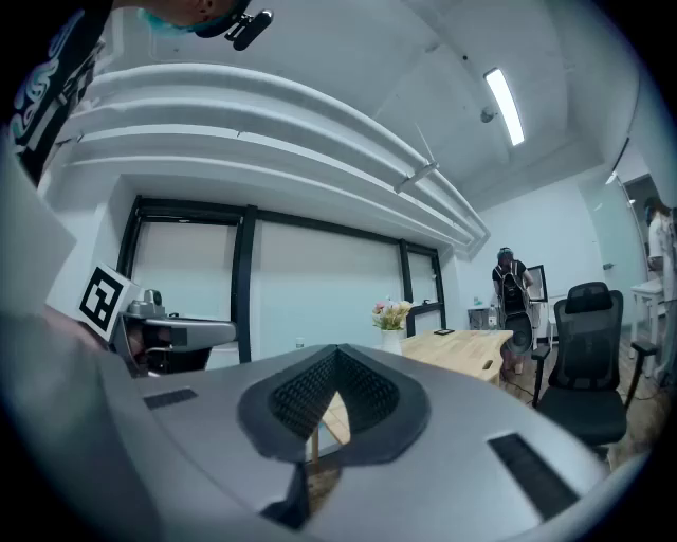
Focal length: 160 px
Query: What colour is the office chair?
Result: The office chair is black.
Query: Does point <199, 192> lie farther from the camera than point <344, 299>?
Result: Nope
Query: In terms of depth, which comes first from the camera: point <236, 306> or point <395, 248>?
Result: point <236, 306>
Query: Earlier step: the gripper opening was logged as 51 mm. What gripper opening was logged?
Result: The logged gripper opening was 51 mm.
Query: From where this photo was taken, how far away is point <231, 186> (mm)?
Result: 844
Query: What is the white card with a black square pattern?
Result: It is a printed fiducial marker.
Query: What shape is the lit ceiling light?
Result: A long, thin rectangle
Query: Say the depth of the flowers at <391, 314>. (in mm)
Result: 583
